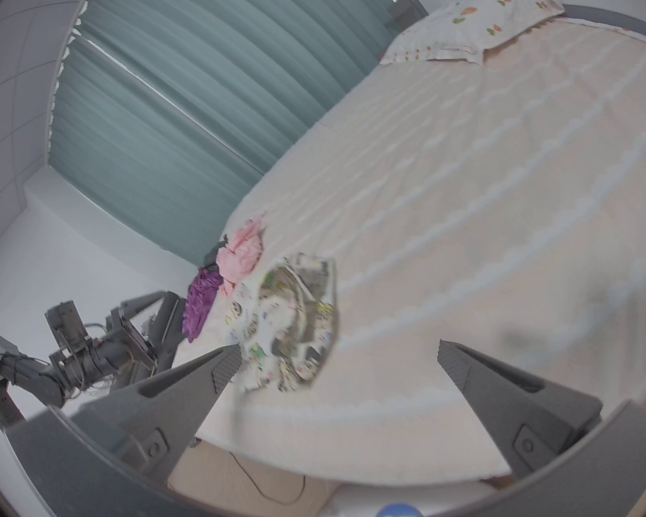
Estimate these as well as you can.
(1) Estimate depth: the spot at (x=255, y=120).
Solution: The spot at (x=255, y=120) sits about 1355 mm away.
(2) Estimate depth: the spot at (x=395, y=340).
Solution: The spot at (x=395, y=340) sits about 188 mm away.
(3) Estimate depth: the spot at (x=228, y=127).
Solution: The spot at (x=228, y=127) sits about 1371 mm away.
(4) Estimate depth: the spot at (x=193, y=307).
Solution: The spot at (x=193, y=307) sits about 741 mm away.
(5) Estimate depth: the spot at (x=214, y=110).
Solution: The spot at (x=214, y=110) sits about 1260 mm away.
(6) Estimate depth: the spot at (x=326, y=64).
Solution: The spot at (x=326, y=64) sits about 1086 mm away.
